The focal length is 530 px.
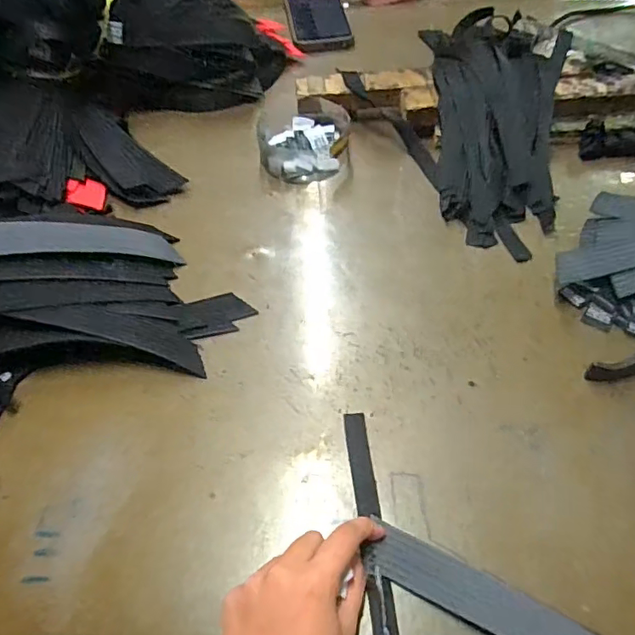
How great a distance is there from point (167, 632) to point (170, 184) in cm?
42.4

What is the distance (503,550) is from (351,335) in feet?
0.665

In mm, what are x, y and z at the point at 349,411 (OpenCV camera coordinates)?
(26, 74, 411)

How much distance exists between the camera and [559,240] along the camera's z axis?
50.1 centimetres

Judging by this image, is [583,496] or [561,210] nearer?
[583,496]

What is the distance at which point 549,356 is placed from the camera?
435 millimetres

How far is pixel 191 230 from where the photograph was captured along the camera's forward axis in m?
0.534

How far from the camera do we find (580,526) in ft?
1.169

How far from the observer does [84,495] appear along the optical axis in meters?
0.390

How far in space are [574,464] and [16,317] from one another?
45.9 cm

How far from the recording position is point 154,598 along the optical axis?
348mm

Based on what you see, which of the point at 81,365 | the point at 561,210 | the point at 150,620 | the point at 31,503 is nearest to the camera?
the point at 150,620

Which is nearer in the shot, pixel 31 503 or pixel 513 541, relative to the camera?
pixel 513 541

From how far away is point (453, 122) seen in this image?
0.564m

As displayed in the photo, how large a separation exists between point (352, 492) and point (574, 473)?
165 mm

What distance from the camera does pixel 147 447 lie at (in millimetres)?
408

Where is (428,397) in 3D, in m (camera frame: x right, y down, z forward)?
(0.088, 0.064, 0.413)

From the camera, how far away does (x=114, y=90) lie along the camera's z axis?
58.6 centimetres

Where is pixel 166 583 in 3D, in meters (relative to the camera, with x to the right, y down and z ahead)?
(-0.103, 0.182, 0.352)

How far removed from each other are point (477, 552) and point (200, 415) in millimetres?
230

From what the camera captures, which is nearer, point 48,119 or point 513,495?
point 513,495

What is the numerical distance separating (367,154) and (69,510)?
0.452 metres

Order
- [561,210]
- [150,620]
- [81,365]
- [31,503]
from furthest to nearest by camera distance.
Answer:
[561,210] > [81,365] > [31,503] > [150,620]
